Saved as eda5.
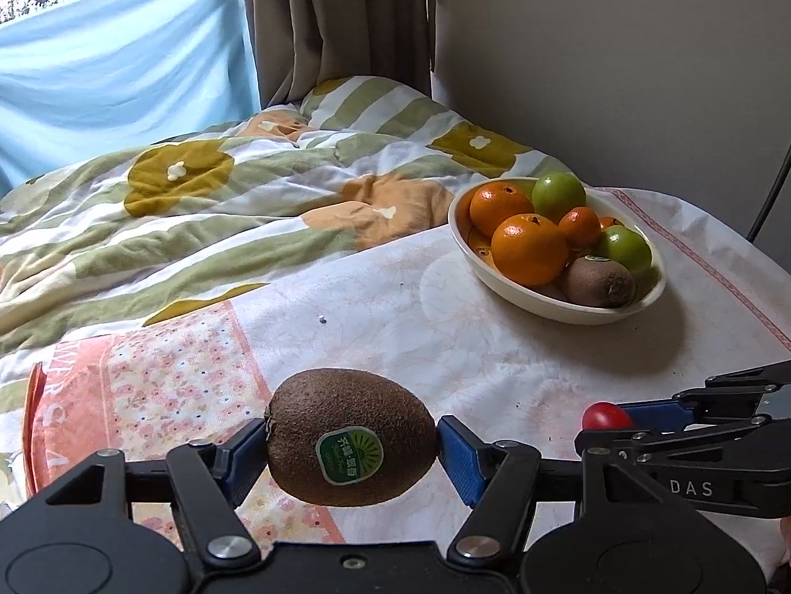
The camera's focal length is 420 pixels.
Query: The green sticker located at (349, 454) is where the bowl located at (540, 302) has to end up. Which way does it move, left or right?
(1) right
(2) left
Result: 2
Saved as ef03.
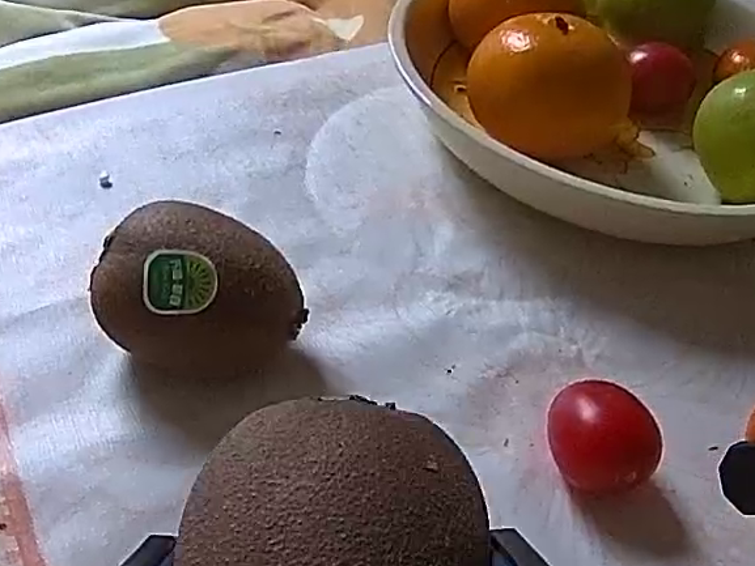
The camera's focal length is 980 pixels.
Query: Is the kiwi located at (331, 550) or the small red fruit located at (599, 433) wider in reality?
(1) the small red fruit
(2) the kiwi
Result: 2
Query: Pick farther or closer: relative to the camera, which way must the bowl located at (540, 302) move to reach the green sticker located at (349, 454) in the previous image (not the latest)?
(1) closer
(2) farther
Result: 1
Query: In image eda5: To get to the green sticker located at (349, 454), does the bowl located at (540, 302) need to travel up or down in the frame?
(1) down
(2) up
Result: 1
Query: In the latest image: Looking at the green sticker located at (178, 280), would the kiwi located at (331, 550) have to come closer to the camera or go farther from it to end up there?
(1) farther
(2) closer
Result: 1
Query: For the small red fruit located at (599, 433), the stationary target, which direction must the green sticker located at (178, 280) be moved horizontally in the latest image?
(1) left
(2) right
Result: 2
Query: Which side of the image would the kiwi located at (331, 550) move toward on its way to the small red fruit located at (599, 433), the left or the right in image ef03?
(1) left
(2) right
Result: 2
